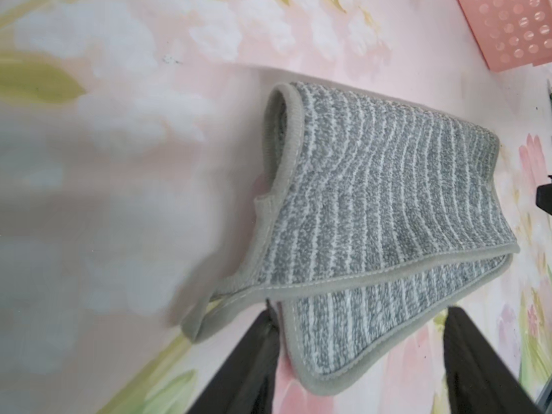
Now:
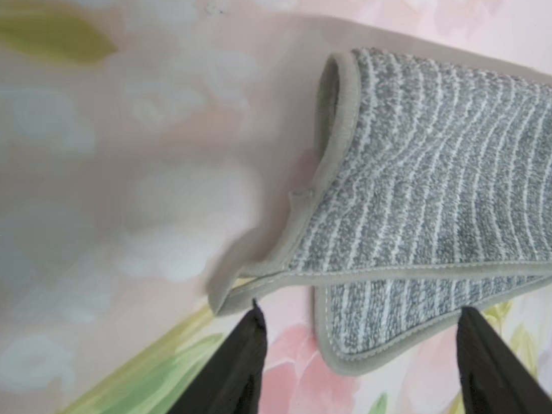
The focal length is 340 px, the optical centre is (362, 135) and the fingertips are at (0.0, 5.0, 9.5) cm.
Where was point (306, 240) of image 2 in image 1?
[271, 251]
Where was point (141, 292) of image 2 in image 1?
[109, 329]
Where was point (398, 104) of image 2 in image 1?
[333, 118]
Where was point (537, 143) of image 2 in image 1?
[440, 157]
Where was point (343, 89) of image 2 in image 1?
[289, 106]
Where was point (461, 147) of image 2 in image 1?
[384, 163]
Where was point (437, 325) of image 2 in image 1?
[398, 335]
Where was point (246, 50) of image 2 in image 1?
[199, 92]
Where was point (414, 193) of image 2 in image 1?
[355, 204]
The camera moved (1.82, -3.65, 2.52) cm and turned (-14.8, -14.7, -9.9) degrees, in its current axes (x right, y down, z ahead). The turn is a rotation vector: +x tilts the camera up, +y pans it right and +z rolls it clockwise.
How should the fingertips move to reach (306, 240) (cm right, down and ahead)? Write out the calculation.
In image 1: (271, 251)
Lens distortion: small
Corrected for the turn = (271, 251) rotated by (14.8, 14.7, 9.9) degrees = (353, 148)
Shift in y = 148 - 240 = -92 px
Pixels from centre = 148 - 135 = 13 px
Depth = (focal length × move down - pixels from centre × move ahead) / shift = (340 × (-3.65) - 13 × 2.52) / (-92) = (-1241 - 32.76) / (-92) = -1273.76 / (-92) = 13.8 cm
Right of the camera ≈ -2.3 cm
Down from the camera ≈ 4.0 cm
From the fingertips = (right, down, depth) - fingertips = (-2.3, 4.0, 13.8) - (0.0, 5.0, 9.5) = (-2.3, -1.0, 4.3) cm
Between the fingers? no
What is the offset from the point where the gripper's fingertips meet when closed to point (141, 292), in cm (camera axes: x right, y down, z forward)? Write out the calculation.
In image 1: (109, 329)
Lens distortion: small
Corrected for the turn = (109, 329) rotated by (14.8, 14.7, 9.9) degrees = (223, 179)
Shift in y = 179 - 292 = -113 px
Pixels from centre = 179 - 135 = 44 px
Depth = (focal length × move down - pixels from centre × move ahead) / shift = (340 × (-3.65) - 44 × 2.52) / (-113) = (-1241 - 110.88) / (-113) = -1351.88 / (-113) = 12.0 cm
Right of the camera ≈ -7.9 cm
Down from the camera ≈ 5.2 cm
From the fingertips = (right, down, depth) - fingertips = (-7.9, 5.2, 12.0) - (0.0, 5.0, 9.5) = (-7.9, 0.2, 2.5) cm
Between the fingers? no
